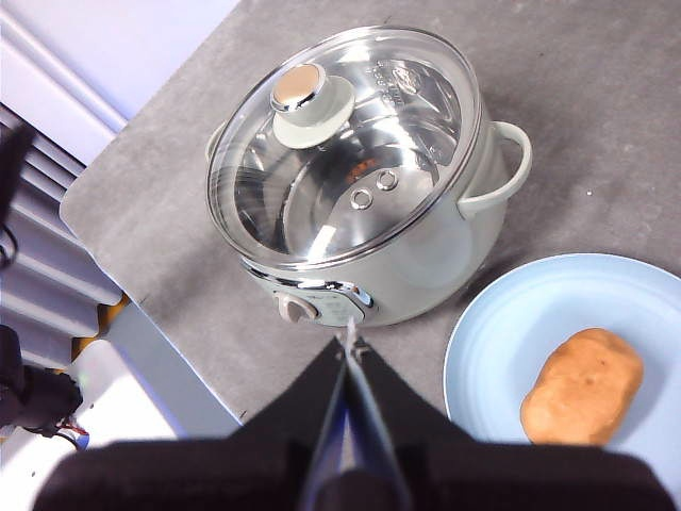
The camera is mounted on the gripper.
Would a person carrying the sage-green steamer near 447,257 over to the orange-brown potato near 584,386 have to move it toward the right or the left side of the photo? right
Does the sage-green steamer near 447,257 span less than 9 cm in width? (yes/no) No
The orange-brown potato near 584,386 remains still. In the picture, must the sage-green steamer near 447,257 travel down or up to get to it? down
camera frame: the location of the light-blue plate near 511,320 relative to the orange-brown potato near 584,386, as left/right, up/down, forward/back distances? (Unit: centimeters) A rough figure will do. left by 2, up by 3, forward by 8
